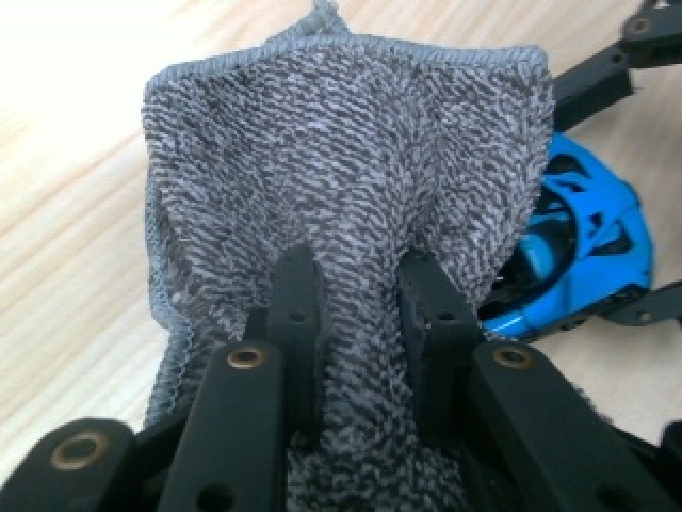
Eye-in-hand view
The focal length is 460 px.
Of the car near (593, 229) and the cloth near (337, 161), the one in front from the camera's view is the cloth.
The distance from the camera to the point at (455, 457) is 7.7 centimeters.
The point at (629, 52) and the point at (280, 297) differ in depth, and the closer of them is the point at (280, 297).
